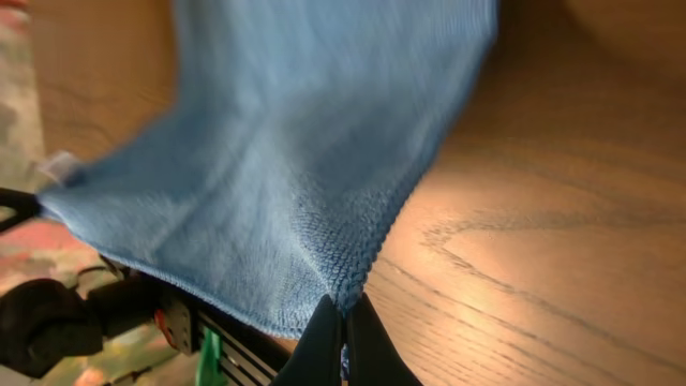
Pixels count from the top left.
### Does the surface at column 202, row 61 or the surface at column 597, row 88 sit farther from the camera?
the surface at column 202, row 61

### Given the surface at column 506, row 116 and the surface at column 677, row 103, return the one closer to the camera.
the surface at column 677, row 103

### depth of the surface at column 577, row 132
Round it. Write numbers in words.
sixteen centimetres

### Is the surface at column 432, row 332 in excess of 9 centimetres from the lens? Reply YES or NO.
YES

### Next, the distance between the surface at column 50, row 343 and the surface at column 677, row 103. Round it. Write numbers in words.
forty-nine centimetres

